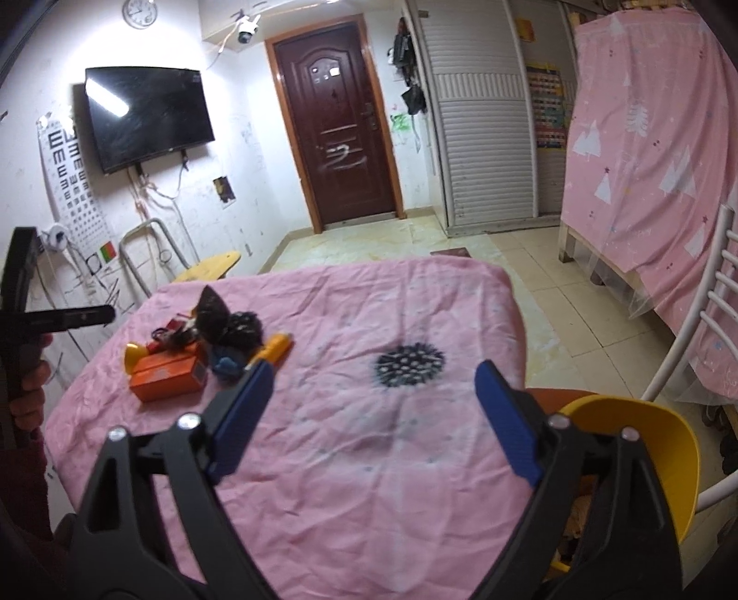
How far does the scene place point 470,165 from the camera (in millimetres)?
1776

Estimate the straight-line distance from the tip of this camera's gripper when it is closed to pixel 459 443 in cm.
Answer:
7.1

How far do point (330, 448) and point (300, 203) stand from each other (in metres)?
2.698

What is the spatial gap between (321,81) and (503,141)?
1641 millimetres

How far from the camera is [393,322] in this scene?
24.4 cm

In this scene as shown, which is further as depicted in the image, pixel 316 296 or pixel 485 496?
pixel 316 296

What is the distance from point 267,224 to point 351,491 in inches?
98.17

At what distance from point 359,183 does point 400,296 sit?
8.052 feet

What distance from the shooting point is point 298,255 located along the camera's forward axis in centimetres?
238.3

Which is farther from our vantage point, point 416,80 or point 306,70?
point 306,70

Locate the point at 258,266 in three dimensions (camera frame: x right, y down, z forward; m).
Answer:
(-0.901, -0.198, 2.100)

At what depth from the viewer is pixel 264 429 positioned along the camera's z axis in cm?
17.3

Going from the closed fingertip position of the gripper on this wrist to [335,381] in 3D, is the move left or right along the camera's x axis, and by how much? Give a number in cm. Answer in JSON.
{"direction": "left", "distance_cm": 3.0}

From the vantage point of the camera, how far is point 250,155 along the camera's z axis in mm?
2069

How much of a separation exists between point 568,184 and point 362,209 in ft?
6.065

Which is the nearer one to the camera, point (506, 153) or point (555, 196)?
point (506, 153)

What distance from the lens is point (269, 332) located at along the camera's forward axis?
27.0 cm

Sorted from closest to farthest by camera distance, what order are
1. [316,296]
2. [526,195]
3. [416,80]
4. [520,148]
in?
[316,296], [416,80], [520,148], [526,195]

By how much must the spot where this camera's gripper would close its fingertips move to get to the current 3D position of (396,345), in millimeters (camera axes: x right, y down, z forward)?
(17, 6, 92)

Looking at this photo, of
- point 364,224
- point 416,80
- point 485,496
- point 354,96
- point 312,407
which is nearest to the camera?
point 485,496

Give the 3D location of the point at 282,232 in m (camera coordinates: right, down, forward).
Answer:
(-0.888, -0.570, 2.617)

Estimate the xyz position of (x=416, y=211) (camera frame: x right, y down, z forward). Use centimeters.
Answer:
(39.9, -75.4, 258.8)

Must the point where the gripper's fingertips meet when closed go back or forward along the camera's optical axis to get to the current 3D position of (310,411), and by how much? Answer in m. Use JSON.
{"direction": "forward", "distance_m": 0.052}

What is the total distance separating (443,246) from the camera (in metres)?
1.992

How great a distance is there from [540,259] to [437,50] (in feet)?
5.084

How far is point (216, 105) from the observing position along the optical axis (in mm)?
1511

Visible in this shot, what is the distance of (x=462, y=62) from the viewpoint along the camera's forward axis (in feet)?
4.471
